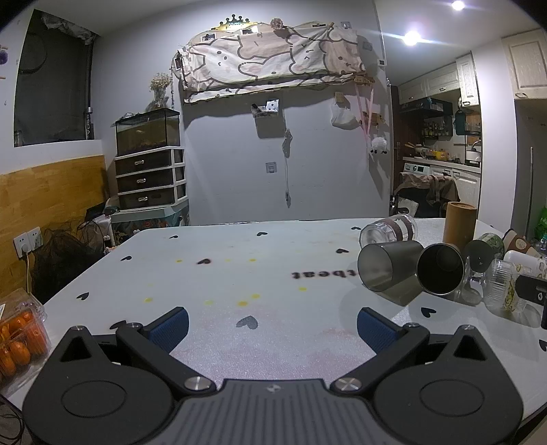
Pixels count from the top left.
The camera sees pixel 237,160 at a depth of 1.3 meters.
The camera sees pixel 221,183 at a depth of 1.3 meters.
The camera sees pixel 258,146 at a depth of 1.2 meters.
The camera sees pixel 138,63 at a depth of 1.0 meters.
The camera sees pixel 119,79 at a depth of 1.1 meters.
